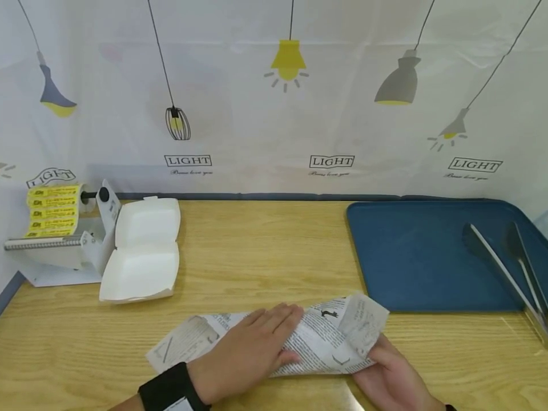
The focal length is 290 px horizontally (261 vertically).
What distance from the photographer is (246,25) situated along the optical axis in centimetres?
39.5

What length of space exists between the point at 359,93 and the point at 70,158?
54.4 cm

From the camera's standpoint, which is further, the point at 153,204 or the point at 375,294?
the point at 153,204

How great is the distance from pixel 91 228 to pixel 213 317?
14.40 inches

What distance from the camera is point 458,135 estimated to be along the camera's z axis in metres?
0.541

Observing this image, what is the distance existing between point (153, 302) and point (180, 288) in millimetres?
49

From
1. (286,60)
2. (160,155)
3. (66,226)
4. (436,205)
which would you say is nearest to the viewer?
(286,60)

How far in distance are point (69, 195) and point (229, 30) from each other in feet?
1.336

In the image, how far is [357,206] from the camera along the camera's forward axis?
64.6cm

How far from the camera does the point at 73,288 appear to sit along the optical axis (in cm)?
50.9

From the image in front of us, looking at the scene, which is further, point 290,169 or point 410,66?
point 290,169

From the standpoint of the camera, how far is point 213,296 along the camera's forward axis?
1.642ft

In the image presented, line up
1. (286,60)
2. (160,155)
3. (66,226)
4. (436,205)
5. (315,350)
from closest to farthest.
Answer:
(315,350) → (286,60) → (66,226) → (160,155) → (436,205)

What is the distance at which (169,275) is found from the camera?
48.9 centimetres

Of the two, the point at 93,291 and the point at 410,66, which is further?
the point at 93,291

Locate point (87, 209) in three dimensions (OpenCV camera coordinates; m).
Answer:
(-0.358, 0.009, 0.542)

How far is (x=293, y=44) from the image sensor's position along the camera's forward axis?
0.414 metres

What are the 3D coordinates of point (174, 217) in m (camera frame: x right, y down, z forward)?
(-0.202, 0.028, 0.577)

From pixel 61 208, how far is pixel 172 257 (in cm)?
21.4

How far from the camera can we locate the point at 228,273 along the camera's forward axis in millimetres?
530

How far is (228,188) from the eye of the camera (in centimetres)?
64.7

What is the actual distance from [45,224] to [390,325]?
615mm

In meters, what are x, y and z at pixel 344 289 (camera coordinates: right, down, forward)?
(0.126, 0.166, 0.512)
